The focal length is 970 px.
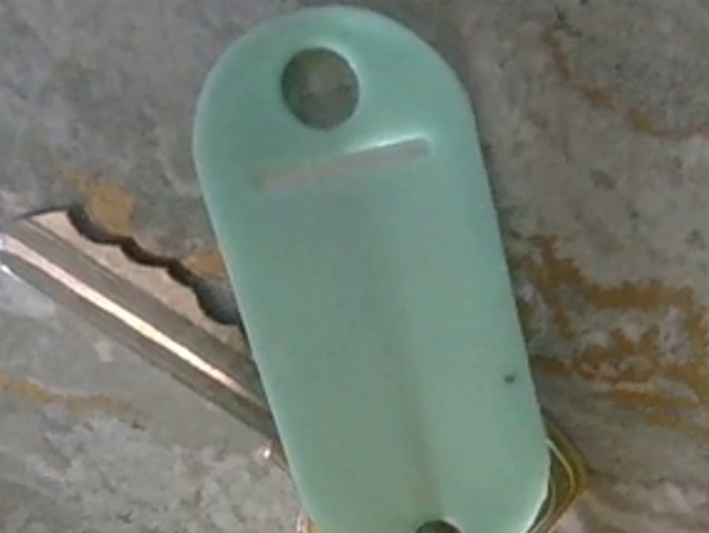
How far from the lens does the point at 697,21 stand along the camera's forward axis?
7.2 cm

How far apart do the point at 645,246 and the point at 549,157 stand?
11 millimetres

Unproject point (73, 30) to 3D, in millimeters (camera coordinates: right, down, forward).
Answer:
(-21, -18, 81)

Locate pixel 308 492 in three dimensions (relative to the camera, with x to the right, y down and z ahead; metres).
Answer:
(-0.004, 0.020, 0.086)

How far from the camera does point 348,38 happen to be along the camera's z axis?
7.5cm

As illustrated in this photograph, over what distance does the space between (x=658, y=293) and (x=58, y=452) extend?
0.056 meters

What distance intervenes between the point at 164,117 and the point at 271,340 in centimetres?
2.0

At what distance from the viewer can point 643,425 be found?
3.27 inches

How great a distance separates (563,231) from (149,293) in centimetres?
3.6

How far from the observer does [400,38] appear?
0.075m

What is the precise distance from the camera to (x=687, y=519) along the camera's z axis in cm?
8.5

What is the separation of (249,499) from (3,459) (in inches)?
0.89

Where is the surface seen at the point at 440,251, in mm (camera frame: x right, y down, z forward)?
(7, -1, 78)

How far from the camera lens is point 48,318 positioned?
8.9 centimetres

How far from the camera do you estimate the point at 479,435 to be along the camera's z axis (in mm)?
82

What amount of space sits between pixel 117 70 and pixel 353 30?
19 mm

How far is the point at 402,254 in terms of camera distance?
0.079 meters

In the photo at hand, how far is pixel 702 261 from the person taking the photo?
0.078m
